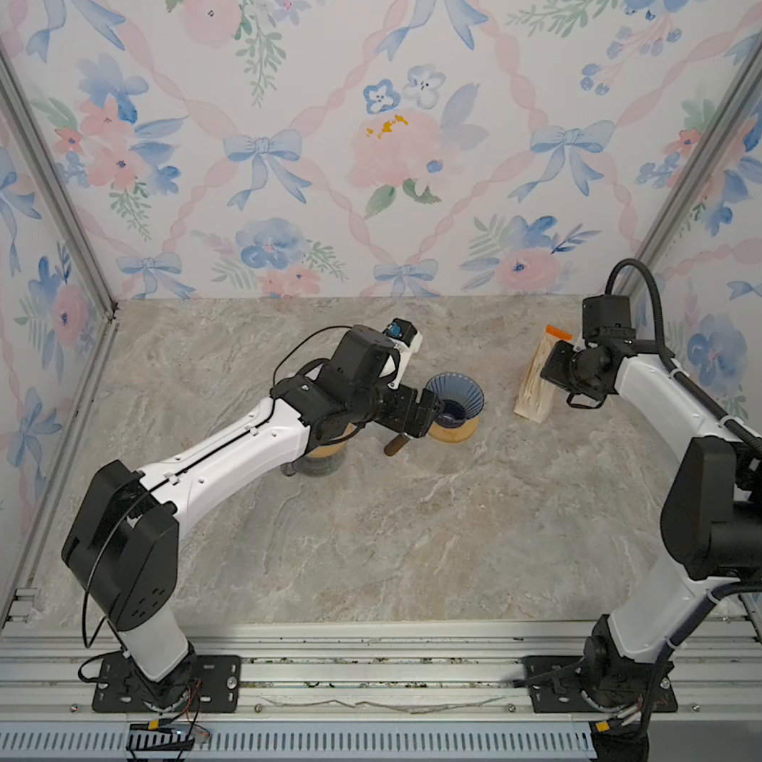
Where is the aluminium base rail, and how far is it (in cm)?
(307, 694), 74.8 cm
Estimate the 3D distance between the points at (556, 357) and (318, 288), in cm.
56.8
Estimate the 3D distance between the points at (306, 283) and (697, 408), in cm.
82.9
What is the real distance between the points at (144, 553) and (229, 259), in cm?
83.2
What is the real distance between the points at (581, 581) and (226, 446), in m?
0.653
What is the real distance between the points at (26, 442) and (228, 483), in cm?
61.3
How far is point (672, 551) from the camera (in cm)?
52.4
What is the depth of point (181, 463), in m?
0.495
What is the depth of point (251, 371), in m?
1.110
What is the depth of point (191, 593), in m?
0.834
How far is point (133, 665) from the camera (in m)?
0.604
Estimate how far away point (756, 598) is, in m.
0.871
